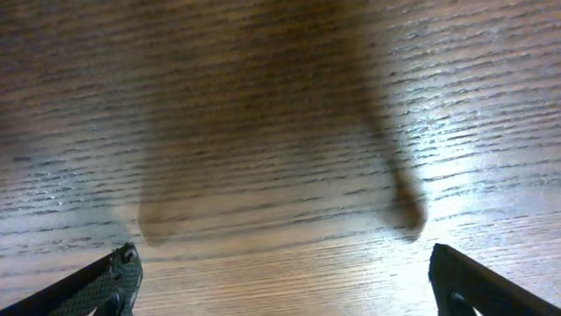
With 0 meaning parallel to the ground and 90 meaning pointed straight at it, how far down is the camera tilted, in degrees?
59

